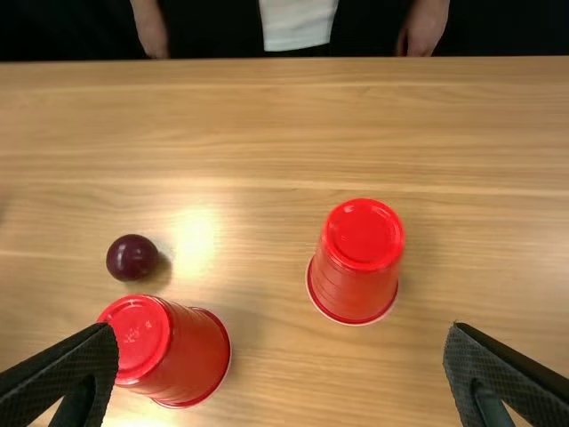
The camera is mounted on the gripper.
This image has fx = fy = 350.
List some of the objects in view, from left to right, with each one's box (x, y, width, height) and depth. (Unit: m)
1. red plastic cup: [98, 295, 133, 113], 0.250 m
2. dark purple ball: [106, 234, 53, 48], 0.361 m
3. red plastic cup: [307, 198, 98, 128], 0.263 m

